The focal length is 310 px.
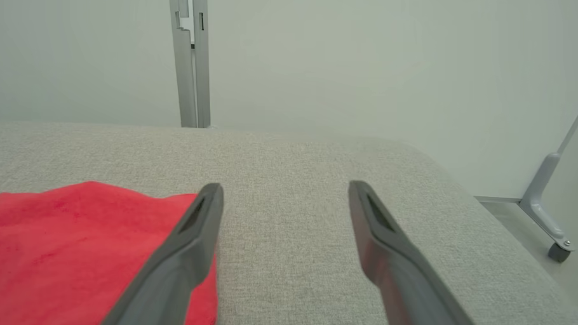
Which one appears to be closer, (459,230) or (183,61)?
(459,230)

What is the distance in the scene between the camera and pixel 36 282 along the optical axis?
0.576ft

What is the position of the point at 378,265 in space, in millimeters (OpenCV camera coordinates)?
(23, 27, 82)

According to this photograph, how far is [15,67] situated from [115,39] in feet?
0.832

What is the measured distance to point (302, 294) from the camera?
23.9cm

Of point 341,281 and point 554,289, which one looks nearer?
point 341,281

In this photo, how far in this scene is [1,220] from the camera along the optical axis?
21.0 centimetres

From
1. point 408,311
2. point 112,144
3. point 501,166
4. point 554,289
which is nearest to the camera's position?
point 408,311

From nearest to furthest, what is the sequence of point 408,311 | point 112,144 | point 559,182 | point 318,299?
point 408,311 → point 318,299 → point 112,144 → point 559,182

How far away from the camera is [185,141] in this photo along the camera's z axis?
1.431 ft

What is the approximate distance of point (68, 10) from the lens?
63.0cm

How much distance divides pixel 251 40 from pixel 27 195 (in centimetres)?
57.8

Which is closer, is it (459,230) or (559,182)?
(459,230)

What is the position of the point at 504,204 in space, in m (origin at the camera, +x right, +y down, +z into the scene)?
(0.692, 0.136, 1.024)

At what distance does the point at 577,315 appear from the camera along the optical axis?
0.874 feet

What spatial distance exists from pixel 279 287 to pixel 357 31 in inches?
25.06

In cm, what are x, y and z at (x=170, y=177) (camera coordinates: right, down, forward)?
(-13.2, 1.7, 34.2)

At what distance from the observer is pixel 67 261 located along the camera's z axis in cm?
19.1

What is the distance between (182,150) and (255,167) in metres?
0.102

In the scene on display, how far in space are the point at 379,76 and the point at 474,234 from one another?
51.6 centimetres

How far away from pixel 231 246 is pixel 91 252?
0.107 meters

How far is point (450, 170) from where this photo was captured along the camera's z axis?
3.037 feet

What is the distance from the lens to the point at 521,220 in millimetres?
1039
